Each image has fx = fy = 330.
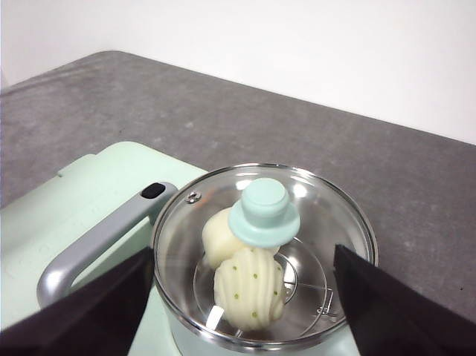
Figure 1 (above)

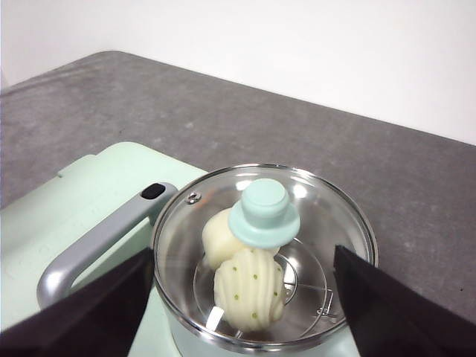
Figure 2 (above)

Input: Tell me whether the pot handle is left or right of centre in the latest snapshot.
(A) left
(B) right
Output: (A)
